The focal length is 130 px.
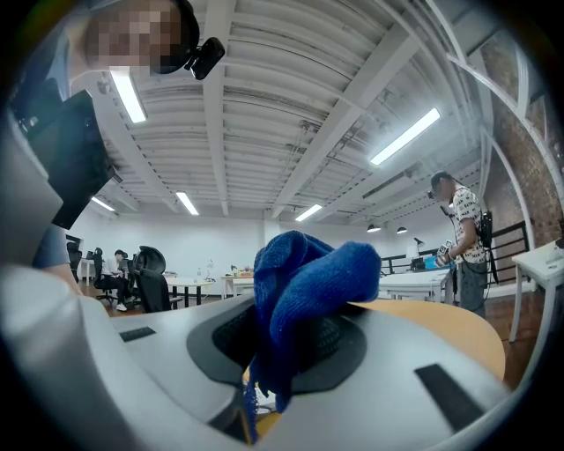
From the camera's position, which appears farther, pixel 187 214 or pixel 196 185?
pixel 187 214

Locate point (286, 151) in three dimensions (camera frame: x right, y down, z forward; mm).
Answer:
(88, -1259, 2148)

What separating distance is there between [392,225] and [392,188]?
6.369 ft

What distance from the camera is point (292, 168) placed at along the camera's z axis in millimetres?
2597

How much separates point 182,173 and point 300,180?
2.533 metres

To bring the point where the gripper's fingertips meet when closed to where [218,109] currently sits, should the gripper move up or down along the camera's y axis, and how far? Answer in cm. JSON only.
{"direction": "up", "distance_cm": 138.9}

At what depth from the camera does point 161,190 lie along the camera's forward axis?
2.601m

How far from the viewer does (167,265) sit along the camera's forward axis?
288.7 centimetres

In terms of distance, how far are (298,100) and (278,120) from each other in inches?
14.65

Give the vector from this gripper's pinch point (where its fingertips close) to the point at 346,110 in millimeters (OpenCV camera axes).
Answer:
(768, -1390, 1084)

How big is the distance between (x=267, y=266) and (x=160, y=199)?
460.3cm

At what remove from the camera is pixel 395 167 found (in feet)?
6.797

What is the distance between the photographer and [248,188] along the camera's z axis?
124.05 inches

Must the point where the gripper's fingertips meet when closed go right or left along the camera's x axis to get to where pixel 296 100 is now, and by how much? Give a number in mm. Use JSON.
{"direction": "right", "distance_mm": 191}

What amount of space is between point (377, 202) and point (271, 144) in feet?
11.274

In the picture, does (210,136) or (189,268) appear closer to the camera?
(210,136)

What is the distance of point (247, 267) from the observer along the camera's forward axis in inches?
141.18

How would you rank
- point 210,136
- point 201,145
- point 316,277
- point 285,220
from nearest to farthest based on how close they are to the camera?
point 316,277 < point 210,136 < point 201,145 < point 285,220

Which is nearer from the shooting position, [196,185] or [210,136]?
[210,136]

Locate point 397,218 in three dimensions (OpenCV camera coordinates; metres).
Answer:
(4.064, -0.226, 3.812)

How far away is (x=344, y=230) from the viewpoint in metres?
4.700

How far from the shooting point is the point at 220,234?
360.0 cm

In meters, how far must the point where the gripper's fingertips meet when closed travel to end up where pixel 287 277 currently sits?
0.035

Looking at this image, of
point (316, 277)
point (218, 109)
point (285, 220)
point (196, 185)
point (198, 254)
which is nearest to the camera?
point (316, 277)

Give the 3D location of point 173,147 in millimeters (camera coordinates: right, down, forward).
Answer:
(-1878, -1333, 1740)

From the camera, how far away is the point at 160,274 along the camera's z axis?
0.533 metres

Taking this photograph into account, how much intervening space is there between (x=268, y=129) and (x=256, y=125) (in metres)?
0.186
